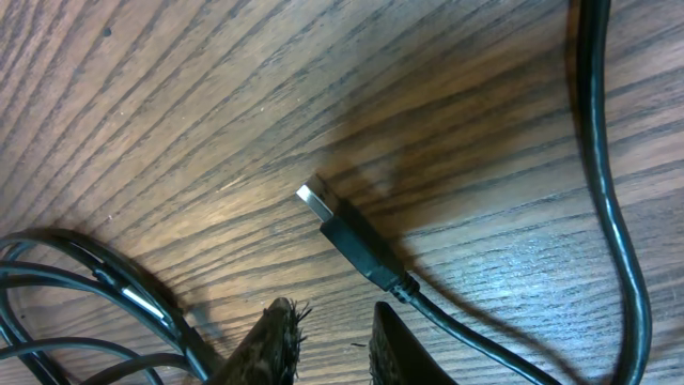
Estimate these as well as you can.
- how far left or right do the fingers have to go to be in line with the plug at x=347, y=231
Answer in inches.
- 0.1 inches right
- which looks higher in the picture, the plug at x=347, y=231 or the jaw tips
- the plug at x=347, y=231
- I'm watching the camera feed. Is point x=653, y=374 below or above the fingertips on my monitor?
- below
